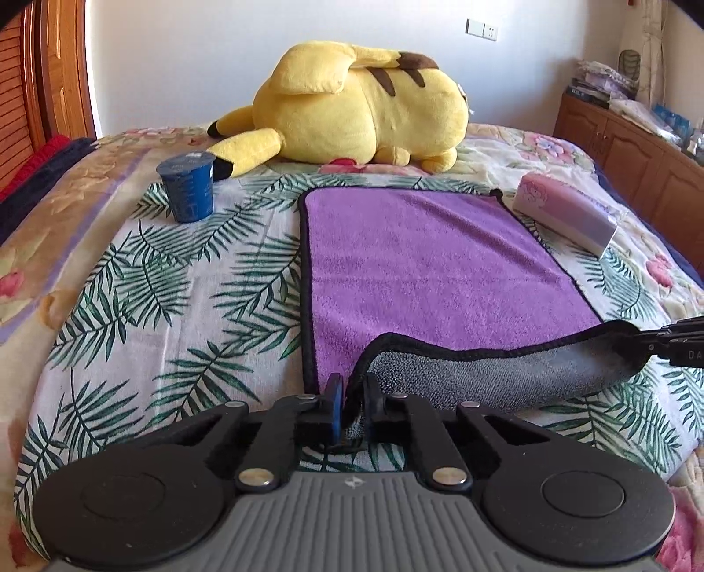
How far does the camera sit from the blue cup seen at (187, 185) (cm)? Roughly 28.2 centimeters
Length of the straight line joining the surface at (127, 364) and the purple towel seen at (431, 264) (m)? Roughly 0.257 meters
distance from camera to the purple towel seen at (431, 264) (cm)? Roughly 28.3 centimeters
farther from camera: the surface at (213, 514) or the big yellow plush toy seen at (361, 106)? The big yellow plush toy seen at (361, 106)
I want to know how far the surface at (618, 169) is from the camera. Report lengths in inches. Roughly 40.2 inches
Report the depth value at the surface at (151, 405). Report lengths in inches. Roughly 6.5 inches
